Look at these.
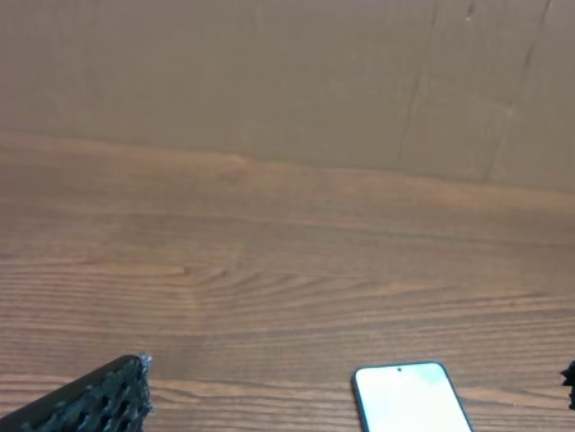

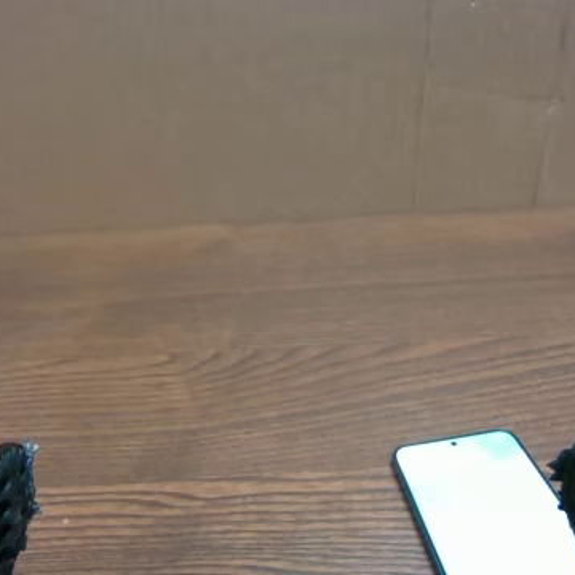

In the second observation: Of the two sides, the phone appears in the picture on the right.
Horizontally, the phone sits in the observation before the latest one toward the right.
